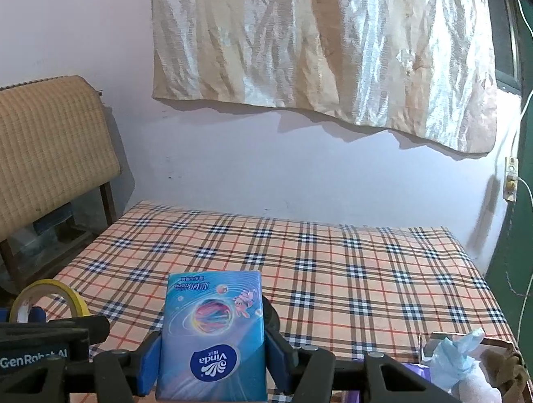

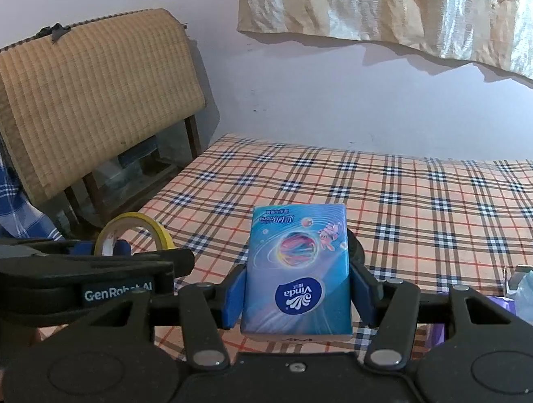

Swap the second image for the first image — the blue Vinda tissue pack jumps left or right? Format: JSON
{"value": "left"}
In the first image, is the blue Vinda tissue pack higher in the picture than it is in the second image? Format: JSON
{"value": "no"}
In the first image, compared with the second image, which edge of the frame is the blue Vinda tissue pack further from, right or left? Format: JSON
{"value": "right"}
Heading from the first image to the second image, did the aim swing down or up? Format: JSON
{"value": "down"}
